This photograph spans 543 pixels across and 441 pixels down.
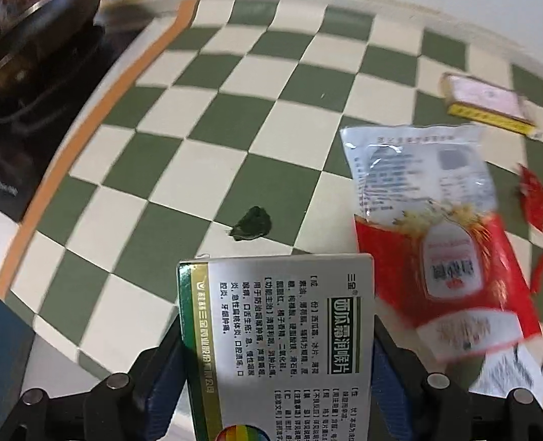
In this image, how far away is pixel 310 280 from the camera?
0.308 feet

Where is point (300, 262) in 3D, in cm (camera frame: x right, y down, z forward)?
(0.9, 1.3, 9.5)

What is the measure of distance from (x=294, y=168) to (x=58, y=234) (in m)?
0.265

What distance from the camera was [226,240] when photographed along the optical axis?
0.858ft

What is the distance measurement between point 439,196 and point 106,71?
48.2cm

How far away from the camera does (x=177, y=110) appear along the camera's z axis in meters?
0.342

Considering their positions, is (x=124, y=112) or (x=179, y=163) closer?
(x=179, y=163)

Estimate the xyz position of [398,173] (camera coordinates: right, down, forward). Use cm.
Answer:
(11.9, -4.5, 27.3)

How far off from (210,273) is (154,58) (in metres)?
0.432

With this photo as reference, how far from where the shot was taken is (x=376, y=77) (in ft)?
1.106

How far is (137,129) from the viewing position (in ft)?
1.104

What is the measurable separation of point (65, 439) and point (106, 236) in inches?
9.94

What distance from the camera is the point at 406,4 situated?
35.8 cm

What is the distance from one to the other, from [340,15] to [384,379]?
0.495 meters

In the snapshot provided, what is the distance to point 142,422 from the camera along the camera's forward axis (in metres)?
0.059

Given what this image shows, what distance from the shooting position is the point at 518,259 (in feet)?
0.732

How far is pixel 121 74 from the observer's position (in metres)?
0.387

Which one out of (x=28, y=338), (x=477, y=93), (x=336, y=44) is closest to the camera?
(x=477, y=93)

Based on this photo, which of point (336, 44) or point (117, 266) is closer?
point (117, 266)

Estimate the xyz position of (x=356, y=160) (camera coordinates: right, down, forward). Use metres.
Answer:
(0.081, -0.058, 0.284)

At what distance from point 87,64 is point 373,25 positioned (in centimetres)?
43.0

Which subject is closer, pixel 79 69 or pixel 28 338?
pixel 79 69

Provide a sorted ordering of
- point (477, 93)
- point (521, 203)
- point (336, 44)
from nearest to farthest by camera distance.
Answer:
point (521, 203) → point (477, 93) → point (336, 44)
